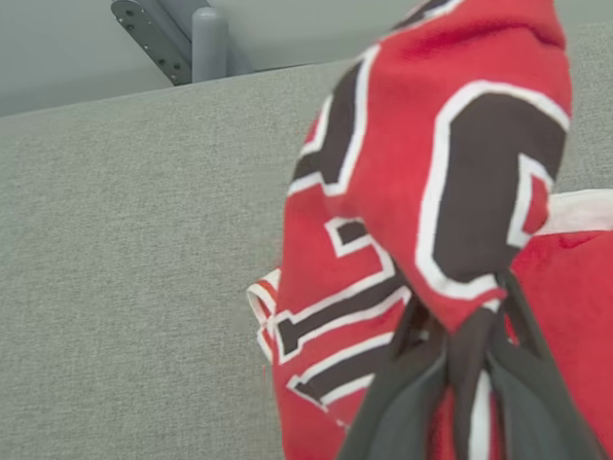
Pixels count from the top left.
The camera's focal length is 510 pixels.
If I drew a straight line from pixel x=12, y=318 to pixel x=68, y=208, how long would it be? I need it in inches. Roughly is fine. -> 3in
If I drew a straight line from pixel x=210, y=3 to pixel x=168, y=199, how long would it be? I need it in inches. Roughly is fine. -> 15in
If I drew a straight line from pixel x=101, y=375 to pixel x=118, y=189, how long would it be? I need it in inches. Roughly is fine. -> 4in
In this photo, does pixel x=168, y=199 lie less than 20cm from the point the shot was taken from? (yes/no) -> No
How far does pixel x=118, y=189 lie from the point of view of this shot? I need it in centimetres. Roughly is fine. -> 34cm
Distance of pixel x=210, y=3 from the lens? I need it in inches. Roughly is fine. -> 24in
